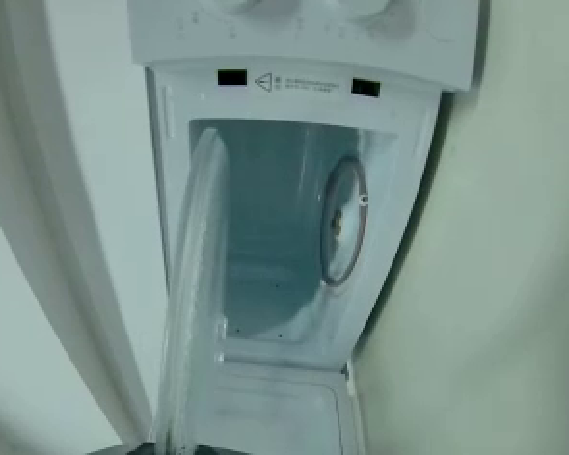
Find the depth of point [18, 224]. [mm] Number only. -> 396
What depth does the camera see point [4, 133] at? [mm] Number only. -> 353
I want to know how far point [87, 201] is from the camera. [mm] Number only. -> 447
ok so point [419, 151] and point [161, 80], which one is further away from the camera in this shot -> point [419, 151]
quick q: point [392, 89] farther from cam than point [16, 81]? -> no
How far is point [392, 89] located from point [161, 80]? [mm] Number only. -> 153
